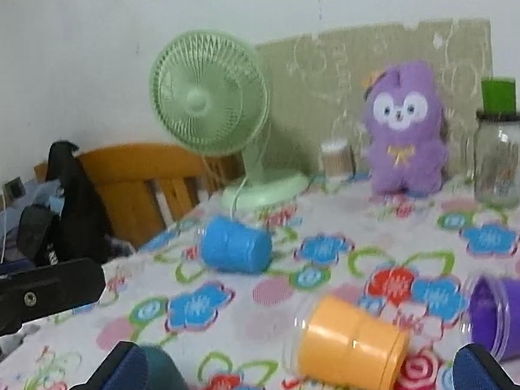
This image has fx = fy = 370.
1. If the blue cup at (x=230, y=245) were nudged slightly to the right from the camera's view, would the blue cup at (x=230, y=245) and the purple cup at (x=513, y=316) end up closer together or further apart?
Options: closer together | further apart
closer together
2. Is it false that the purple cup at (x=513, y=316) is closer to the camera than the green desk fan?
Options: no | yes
no
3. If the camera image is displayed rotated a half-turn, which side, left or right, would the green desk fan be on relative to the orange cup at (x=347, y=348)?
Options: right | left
right
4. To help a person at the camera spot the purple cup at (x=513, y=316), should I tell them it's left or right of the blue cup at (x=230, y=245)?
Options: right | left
right
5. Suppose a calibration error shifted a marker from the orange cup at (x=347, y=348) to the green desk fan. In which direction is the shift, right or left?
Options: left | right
left
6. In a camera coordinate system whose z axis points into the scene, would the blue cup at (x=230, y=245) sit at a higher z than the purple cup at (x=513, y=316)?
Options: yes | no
yes
